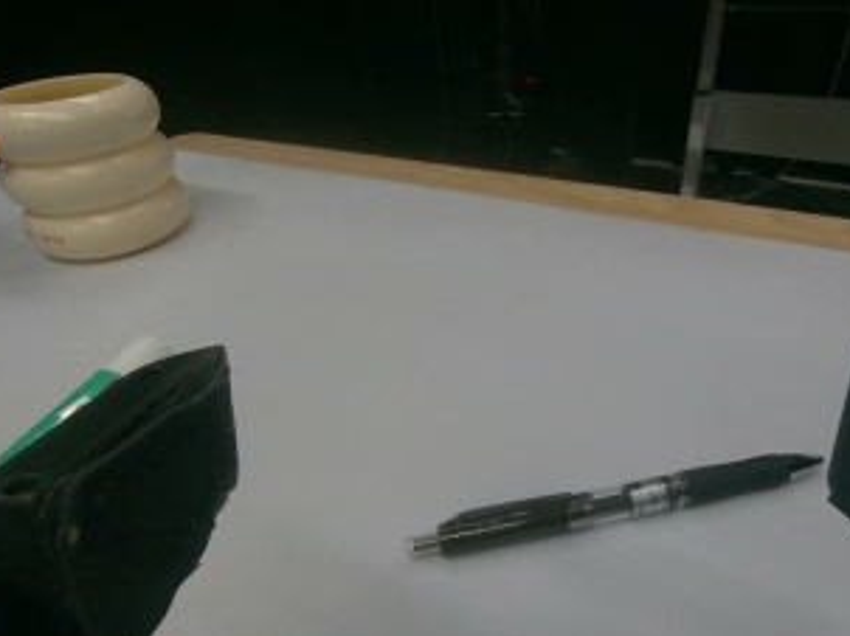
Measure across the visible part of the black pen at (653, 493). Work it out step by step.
Physical size ≈ 14.7 cm
Edges: (406, 545), (819, 459)
Apparent size = √((819 − 406)² + (545 − 459)²) = 422 px
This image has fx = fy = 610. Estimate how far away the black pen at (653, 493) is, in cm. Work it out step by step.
Distance = focal length × physical size / apparent size = 610 × 14.7 / 422 = 21.2 cm
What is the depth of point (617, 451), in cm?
23.4
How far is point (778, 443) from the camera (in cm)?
23.3
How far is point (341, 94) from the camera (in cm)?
135.5
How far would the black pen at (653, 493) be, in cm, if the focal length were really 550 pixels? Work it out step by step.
Distance = focal length × physical size / apparent size = 550 × 14.7 / 422 = 19.2 cm
